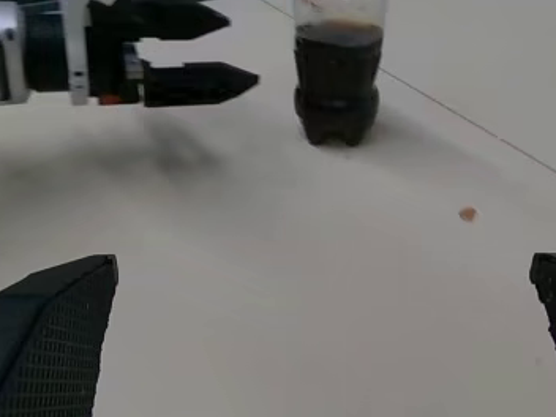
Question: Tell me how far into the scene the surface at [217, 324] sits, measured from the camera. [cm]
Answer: About 30 centimetres.

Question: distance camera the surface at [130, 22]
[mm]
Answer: Maybe 380 millimetres.

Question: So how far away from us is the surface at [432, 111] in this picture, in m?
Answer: Looks like 0.48 metres.

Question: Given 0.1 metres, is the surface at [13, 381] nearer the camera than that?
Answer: yes

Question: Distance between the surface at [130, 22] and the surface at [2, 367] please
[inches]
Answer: About 14 inches apart.

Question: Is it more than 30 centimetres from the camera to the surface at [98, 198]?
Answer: yes

